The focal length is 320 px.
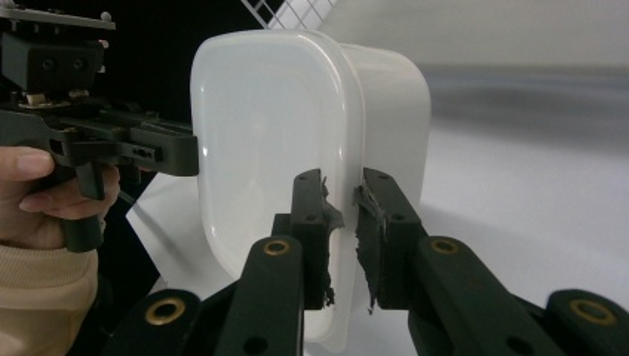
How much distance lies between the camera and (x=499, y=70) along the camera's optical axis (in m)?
0.224

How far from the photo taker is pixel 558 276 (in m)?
0.157

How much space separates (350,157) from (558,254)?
5.38 inches

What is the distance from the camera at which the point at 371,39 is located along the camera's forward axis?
1.063 feet

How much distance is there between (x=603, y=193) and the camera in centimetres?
16.3

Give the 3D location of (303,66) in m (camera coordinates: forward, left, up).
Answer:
(0.109, 0.004, 0.038)

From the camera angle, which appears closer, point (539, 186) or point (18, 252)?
point (539, 186)

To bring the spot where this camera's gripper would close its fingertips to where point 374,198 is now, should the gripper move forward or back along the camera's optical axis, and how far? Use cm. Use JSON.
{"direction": "back", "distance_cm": 2.6}

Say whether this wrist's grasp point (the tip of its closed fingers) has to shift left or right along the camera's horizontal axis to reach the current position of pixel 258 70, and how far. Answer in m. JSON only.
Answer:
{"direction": "left", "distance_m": 0.032}

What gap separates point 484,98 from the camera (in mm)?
230

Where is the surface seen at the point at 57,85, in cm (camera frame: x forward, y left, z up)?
(19.9, 16.0, 5.7)

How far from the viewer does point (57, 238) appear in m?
0.242

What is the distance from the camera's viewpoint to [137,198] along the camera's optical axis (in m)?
0.504

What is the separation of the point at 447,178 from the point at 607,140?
8.4 cm

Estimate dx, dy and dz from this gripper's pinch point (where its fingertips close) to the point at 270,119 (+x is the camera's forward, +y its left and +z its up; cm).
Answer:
(3.2, 2.8, 3.3)

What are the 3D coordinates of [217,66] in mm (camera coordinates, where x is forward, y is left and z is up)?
(167, 50, 58)

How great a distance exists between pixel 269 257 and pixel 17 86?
0.223 metres

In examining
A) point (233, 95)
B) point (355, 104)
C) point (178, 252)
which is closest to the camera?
point (355, 104)

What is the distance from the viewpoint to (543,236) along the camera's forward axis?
0.554ft

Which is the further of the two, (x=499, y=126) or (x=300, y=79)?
(x=499, y=126)

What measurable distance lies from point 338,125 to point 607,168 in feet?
0.533

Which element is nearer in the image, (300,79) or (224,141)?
(300,79)

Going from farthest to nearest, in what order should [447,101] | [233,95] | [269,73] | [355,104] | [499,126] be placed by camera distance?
[447,101] > [499,126] > [233,95] > [269,73] > [355,104]

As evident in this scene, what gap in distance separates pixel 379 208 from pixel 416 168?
9.1 centimetres

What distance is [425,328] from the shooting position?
6.9 centimetres

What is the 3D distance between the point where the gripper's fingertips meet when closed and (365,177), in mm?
16

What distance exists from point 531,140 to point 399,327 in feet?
0.455
